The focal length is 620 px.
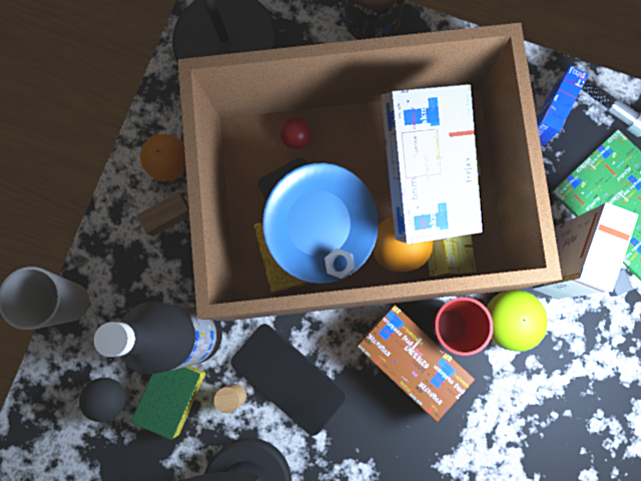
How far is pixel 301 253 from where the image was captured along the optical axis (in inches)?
29.78

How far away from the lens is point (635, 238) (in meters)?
0.829

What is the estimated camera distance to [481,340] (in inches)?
29.39

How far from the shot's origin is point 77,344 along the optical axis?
85.1 centimetres

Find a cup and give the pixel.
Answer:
(39, 299)

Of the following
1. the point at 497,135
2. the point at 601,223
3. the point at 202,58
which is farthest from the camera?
the point at 497,135

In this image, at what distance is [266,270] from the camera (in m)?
0.813

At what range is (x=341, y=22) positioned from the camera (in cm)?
90.1

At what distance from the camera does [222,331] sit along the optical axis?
84.5 cm

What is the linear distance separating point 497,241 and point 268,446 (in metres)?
0.409

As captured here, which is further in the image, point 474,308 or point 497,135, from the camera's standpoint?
point 497,135

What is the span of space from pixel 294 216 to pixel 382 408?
0.933 ft

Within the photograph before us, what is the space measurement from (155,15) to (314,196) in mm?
1375

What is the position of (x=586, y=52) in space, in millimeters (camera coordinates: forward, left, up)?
(1811, -789, 557)

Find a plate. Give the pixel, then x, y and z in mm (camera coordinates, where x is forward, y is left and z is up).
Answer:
[319,220], at (763, 0, 24)

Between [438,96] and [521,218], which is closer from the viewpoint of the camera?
[438,96]

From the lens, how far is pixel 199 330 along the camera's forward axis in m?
0.718

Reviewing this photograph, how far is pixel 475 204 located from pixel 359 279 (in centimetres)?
20.0

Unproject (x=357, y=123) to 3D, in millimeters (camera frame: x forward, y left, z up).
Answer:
(875, -52, 165)

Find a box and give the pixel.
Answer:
[415,363]
